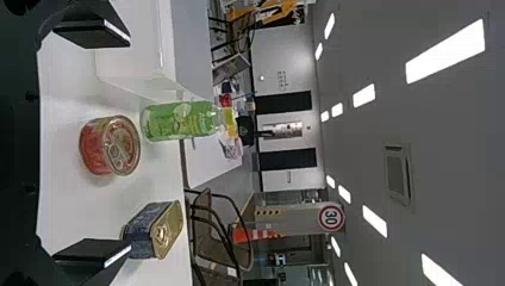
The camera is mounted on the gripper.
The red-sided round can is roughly 8 centimeters across.
